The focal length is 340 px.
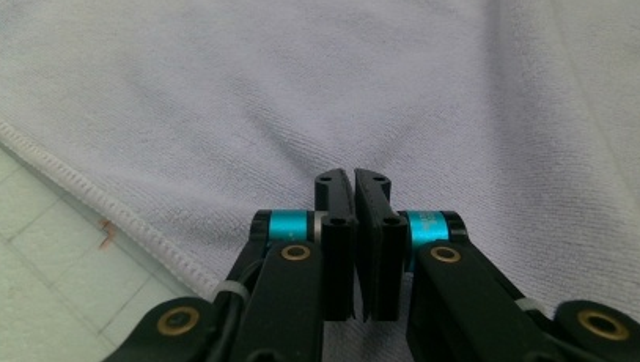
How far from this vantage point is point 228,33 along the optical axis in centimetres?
16.3

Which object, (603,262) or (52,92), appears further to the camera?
(52,92)

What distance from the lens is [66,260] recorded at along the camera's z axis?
107 millimetres

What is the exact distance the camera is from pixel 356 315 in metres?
0.084

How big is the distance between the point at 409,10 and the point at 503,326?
16.3cm

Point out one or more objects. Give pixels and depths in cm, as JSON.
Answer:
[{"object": "towel", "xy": [297, 88], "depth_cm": 14.5}, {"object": "mat", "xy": [36, 277], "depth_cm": 10.4}]

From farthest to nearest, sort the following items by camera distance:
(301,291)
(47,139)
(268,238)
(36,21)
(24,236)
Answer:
(36,21), (47,139), (24,236), (268,238), (301,291)

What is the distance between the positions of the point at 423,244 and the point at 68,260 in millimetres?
108

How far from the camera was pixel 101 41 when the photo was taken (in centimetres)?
16.0

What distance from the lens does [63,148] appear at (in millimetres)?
129

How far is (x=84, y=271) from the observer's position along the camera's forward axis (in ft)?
0.346

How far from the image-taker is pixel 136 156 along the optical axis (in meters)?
0.127

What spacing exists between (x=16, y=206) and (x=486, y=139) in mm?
167

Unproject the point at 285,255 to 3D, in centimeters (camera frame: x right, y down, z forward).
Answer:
(-0.7, 1.5, 7.0)

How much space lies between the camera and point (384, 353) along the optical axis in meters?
0.080

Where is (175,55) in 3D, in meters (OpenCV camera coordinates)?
(-0.066, -0.057, 0.155)

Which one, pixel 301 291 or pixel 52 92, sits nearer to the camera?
pixel 301 291

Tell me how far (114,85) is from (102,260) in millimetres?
79
